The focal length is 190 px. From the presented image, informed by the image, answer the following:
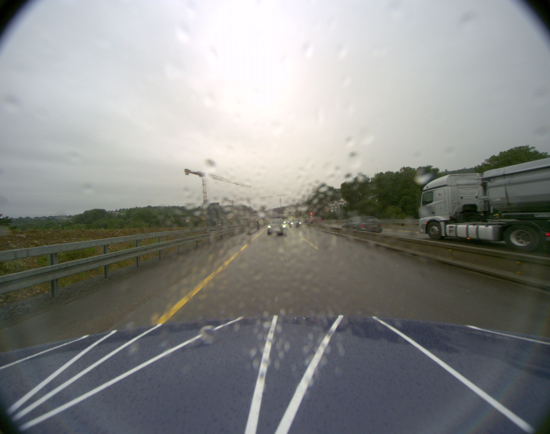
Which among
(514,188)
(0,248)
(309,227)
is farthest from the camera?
(309,227)

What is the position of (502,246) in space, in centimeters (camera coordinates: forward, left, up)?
(781, -915, -111)

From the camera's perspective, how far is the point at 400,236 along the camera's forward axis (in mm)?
14241

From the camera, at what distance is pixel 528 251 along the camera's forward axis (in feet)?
25.2

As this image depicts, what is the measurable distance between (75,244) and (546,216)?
876 inches

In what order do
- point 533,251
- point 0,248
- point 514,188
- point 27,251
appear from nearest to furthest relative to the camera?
1. point 533,251
2. point 514,188
3. point 0,248
4. point 27,251

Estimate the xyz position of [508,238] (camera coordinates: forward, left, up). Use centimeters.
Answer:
(749, -901, -76)

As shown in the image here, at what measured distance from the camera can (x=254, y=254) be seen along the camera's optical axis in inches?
353

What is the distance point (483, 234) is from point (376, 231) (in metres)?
4.89

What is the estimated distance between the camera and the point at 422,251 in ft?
21.5

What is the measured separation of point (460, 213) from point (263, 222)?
138 feet

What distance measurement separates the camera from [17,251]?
8.89 m

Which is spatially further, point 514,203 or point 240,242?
point 240,242

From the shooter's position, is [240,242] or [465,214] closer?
[465,214]

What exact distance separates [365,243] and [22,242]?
1747cm

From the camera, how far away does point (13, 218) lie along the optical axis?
5771 cm

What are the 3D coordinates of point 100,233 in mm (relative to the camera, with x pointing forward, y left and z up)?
(14347, 13014, -1088)

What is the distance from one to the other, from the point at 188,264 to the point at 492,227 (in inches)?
520

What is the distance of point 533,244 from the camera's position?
22.3 feet

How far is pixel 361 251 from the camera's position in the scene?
8.76 m

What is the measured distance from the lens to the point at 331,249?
960 cm

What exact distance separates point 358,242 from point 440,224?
14.5ft

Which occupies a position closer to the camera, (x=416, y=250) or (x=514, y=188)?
(x=416, y=250)
